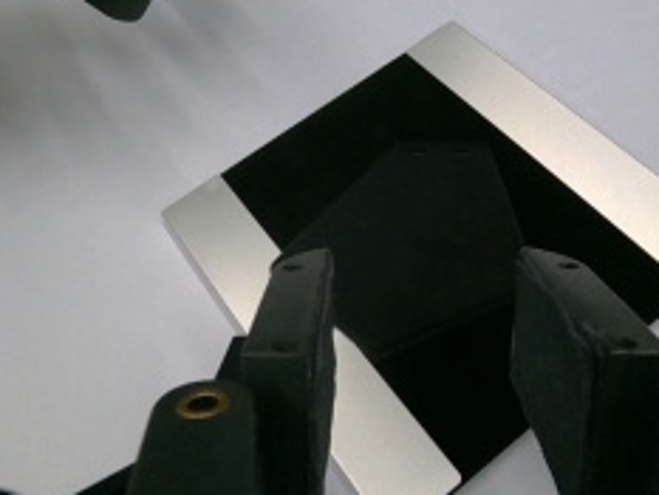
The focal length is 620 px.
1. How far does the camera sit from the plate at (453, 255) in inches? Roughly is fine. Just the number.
9
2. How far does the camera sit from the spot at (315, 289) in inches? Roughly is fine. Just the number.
4
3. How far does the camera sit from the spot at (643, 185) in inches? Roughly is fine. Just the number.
9
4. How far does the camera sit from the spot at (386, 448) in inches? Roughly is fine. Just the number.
8
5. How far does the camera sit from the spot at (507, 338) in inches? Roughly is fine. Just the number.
8
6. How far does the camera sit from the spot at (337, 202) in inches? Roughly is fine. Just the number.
10
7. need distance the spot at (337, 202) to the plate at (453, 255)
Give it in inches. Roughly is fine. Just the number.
2
